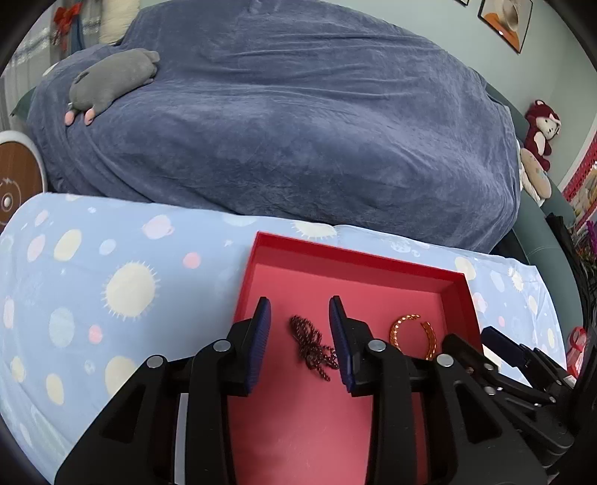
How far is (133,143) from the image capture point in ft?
1.70

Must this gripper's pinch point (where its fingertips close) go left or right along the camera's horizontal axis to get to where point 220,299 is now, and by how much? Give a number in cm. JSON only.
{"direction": "left", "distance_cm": 7.3}

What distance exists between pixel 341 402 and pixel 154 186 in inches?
29.61

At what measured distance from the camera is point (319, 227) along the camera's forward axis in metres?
0.29

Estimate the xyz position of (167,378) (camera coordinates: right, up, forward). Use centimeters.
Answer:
(-4.6, -4.8, 6.1)

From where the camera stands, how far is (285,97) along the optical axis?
67.4 cm

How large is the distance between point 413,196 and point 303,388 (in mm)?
707

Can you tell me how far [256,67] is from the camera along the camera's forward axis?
0.72m

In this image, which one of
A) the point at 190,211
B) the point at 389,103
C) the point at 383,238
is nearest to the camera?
the point at 190,211

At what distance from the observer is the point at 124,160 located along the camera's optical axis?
0.54 metres

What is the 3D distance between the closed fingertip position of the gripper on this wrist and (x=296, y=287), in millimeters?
92

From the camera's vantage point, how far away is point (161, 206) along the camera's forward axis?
0.839 ft

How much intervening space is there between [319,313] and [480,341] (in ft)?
0.58

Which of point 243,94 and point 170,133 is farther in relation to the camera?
point 243,94

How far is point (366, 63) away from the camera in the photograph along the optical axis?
0.73 metres

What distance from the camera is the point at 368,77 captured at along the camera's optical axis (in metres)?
0.74

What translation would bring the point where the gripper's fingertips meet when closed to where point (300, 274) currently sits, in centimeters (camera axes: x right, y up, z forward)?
(0.1, 0.3, 10.1)

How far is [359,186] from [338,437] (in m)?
0.65

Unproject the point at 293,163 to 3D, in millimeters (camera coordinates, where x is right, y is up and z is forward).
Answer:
(-14, 220, 614)

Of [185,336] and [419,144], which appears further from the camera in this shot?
[419,144]

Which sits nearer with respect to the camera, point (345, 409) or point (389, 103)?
point (345, 409)

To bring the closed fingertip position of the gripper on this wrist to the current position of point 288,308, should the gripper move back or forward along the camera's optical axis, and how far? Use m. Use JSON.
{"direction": "forward", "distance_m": 0.077}

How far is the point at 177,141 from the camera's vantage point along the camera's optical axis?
1.785ft

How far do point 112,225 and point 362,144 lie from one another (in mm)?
634

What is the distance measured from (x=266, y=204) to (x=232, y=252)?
0.50 m

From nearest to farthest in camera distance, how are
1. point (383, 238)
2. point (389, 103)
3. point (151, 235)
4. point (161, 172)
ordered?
point (151, 235) → point (383, 238) → point (161, 172) → point (389, 103)

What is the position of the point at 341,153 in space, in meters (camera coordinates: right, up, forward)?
(0.120, 0.255, 0.613)
